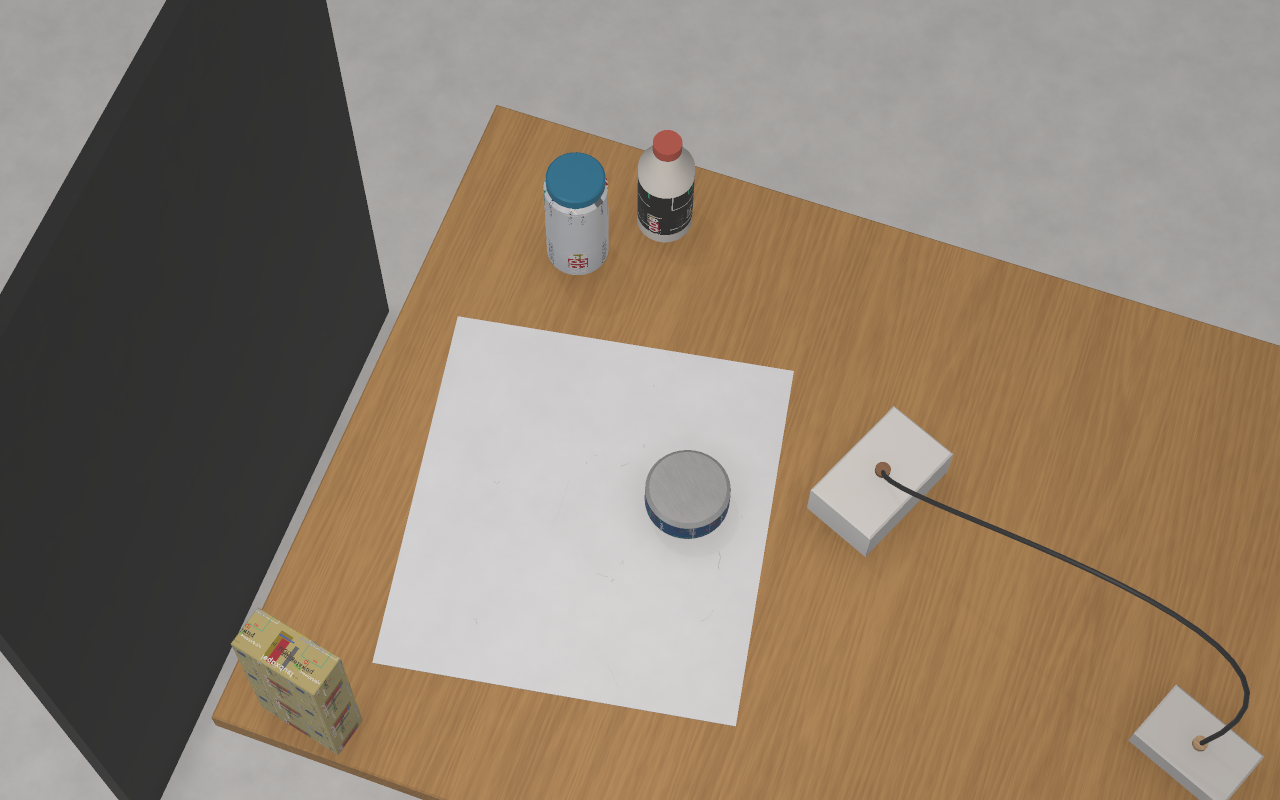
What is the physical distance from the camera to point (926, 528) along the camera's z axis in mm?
2085

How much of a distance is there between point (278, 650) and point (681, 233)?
66.5 centimetres

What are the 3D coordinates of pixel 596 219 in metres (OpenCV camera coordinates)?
(-0.044, -0.183, 2.114)

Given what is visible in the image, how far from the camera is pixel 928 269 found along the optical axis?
2.22 m

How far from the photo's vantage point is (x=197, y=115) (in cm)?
201.5

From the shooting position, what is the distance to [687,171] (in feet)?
7.00

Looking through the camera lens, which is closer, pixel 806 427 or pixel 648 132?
pixel 806 427

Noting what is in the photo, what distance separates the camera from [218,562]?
2.51 metres

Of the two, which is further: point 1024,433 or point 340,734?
point 1024,433

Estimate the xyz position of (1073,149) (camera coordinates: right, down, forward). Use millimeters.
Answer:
(627, -362, 3019)

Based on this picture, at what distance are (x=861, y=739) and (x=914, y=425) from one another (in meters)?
0.32

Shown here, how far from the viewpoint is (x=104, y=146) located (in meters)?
1.84

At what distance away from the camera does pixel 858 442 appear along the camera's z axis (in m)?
2.07

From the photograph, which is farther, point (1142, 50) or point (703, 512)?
point (1142, 50)

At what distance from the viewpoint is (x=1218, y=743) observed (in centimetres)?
196.2

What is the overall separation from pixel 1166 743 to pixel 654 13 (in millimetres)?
1540

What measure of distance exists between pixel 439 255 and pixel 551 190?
193 millimetres

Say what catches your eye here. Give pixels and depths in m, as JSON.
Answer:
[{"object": "jar", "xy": [576, 213], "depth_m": 2.091}, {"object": "bottle", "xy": [665, 188], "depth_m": 2.133}]
